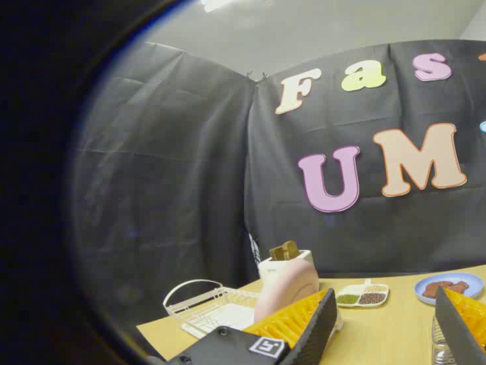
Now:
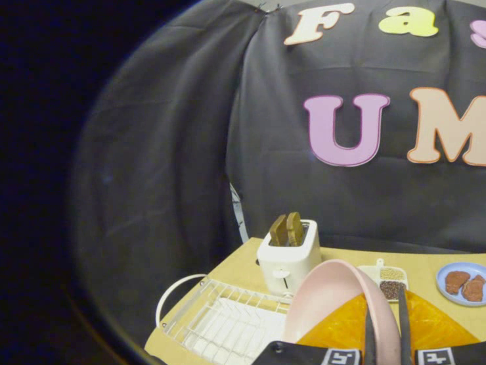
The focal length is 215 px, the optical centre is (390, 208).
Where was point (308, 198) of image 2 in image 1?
[311, 242]
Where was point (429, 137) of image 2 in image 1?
[397, 173]
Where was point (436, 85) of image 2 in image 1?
[393, 127]
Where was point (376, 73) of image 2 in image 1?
[346, 128]
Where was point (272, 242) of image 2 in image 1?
[271, 259]
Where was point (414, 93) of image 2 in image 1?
[376, 138]
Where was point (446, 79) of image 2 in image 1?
[401, 119]
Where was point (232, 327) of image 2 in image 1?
[230, 321]
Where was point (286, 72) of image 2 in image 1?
[281, 137]
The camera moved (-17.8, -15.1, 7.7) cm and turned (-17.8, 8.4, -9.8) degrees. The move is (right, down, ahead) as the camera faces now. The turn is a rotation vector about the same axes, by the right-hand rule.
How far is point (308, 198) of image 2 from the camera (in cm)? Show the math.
In image 1: (311, 242)
Lens distortion: too large to triangulate
Depth by eye ≈ 81.3 cm
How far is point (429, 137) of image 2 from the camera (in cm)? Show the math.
In image 1: (397, 173)
Lens distortion: too large to triangulate
Depth by eye ≈ 72.3 cm
